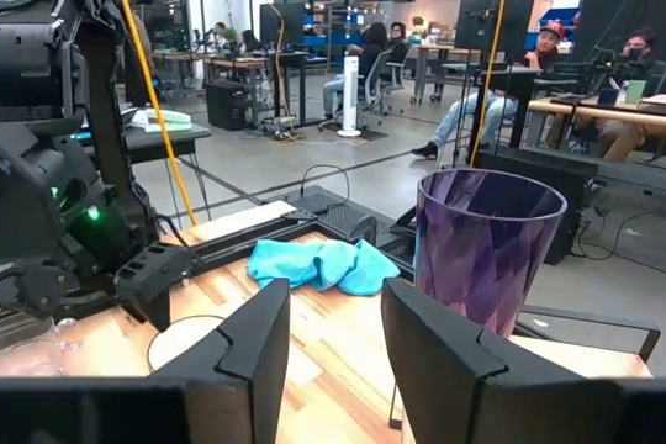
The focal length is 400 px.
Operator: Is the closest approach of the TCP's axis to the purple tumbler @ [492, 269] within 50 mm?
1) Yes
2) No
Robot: 2
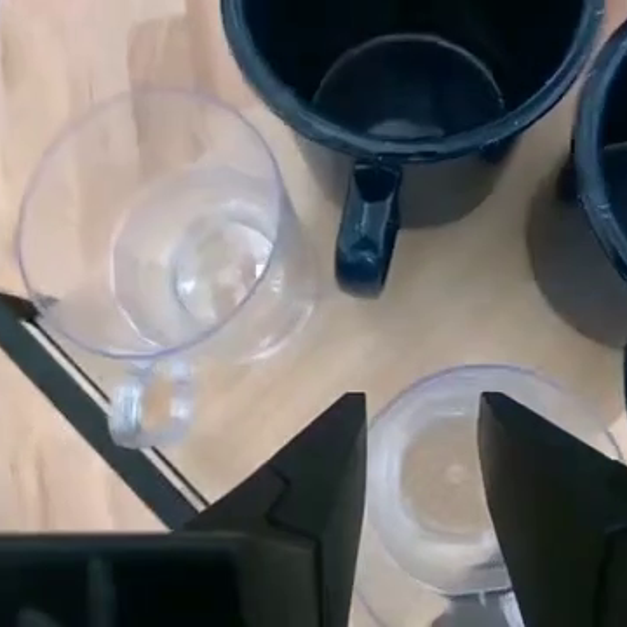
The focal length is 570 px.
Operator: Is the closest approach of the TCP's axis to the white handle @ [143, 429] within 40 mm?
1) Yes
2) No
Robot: 2
